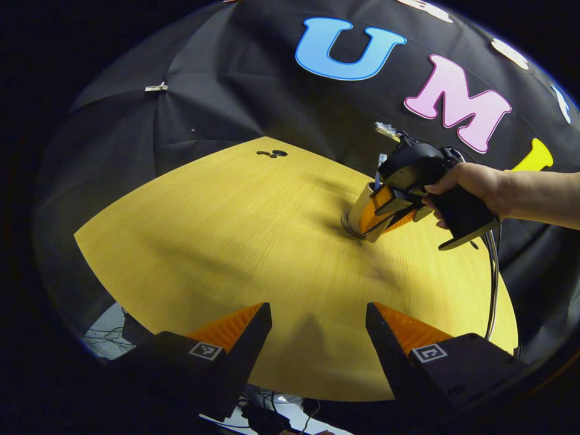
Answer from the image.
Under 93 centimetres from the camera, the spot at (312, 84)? yes
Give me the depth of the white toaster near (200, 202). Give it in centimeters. No white toaster in view, so I can't say.
